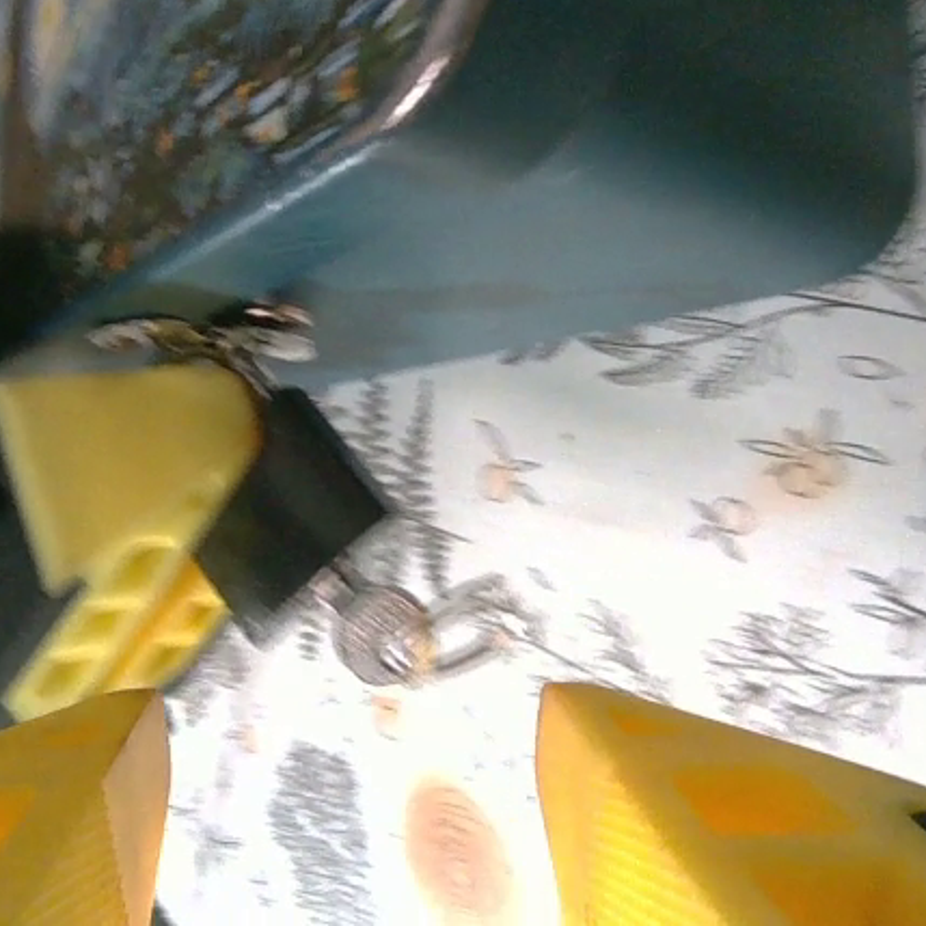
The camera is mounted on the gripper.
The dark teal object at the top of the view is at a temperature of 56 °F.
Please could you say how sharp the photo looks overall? Rather blurry
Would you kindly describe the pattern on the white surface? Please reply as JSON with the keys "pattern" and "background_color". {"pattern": "botanical print with leaves and sprigs", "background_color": "white"}
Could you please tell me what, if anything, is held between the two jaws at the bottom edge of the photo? Nothing
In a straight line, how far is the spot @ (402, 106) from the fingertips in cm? 6.5
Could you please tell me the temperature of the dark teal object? 56 °F
